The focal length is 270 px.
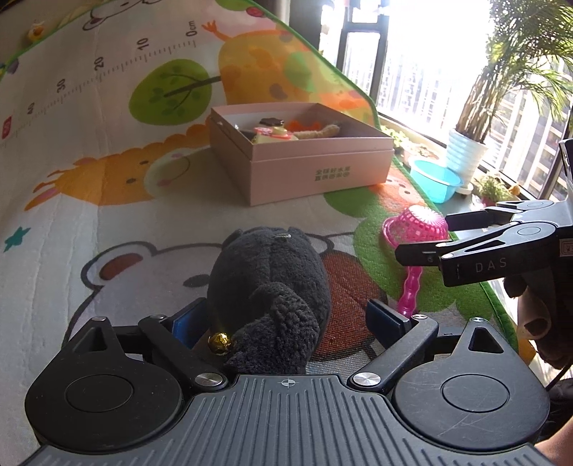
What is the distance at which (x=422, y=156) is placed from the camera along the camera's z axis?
68.75 inches

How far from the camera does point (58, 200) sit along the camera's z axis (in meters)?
0.247

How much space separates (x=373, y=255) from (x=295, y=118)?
30.6cm

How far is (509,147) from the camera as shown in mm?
1462

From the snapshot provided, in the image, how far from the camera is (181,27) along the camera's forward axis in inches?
15.25

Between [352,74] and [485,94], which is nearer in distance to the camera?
[485,94]

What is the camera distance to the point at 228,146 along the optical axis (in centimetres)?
30.1

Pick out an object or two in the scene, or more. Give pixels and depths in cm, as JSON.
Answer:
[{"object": "black plush toy", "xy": [272, 283], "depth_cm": 11.1}, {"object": "turquoise basin", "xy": [435, 183], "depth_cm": 138.7}]

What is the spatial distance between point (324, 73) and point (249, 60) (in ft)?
0.566

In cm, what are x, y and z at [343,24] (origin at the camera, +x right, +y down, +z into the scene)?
(67.8, -256.8, 242.8)

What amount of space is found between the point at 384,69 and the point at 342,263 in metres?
2.893

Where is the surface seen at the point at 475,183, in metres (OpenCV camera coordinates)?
(1.347, -0.384, 1.545)

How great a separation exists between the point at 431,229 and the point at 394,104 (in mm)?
2757

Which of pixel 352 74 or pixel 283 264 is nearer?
pixel 283 264

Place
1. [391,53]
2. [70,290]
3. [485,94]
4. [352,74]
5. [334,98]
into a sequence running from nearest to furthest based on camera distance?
[70,290] < [334,98] < [485,94] < [391,53] < [352,74]

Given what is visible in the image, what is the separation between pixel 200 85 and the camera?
1.391 ft

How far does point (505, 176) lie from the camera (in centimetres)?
150.6

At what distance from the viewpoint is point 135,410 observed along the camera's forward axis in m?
0.044
